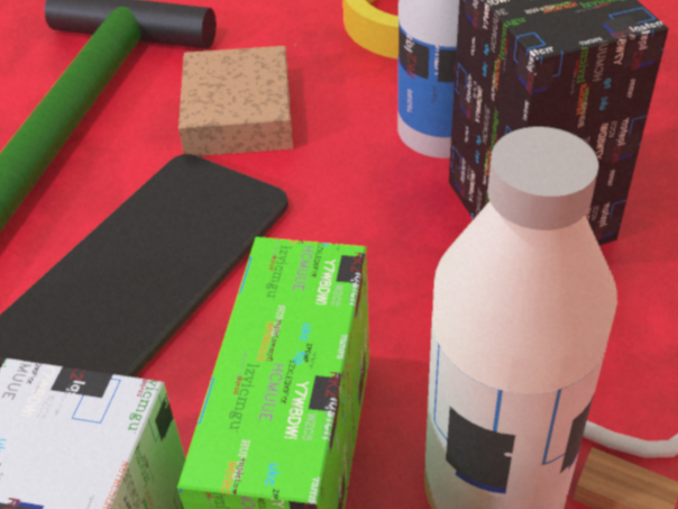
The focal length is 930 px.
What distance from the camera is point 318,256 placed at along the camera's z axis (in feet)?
1.226

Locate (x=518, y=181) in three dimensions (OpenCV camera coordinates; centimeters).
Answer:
(4.9, -2.0, 25.4)

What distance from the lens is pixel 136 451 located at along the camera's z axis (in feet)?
1.051

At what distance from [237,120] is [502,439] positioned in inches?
10.91

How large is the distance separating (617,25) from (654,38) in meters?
0.017

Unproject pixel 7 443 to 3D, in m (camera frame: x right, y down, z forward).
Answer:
(-0.112, 0.064, 0.322)

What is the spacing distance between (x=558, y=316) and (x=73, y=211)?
319mm

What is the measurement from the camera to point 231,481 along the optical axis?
1.003 feet

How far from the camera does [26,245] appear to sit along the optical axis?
0.494 m

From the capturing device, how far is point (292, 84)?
584 millimetres

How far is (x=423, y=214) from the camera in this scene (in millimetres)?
499

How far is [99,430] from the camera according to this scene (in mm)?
324

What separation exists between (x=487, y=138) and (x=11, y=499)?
261 millimetres

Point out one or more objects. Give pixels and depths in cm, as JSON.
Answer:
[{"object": "hammer", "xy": [55, 119], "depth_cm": 53.1}, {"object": "phone", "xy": [138, 271], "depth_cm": 46.7}, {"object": "box", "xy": [235, 101], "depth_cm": 53.7}]

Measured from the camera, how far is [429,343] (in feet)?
1.438
